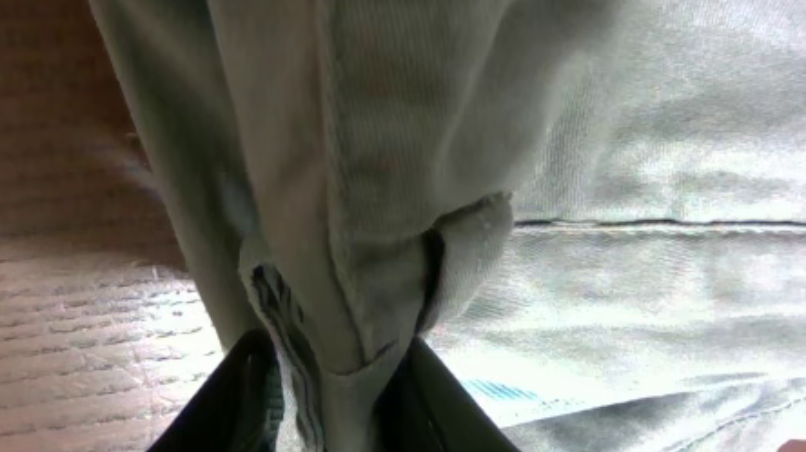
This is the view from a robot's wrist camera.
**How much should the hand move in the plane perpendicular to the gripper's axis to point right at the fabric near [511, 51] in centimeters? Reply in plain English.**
Slide 2.9 cm right and 4.6 cm up.

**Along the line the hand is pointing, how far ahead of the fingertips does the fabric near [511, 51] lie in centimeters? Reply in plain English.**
Estimated 1.9 cm.

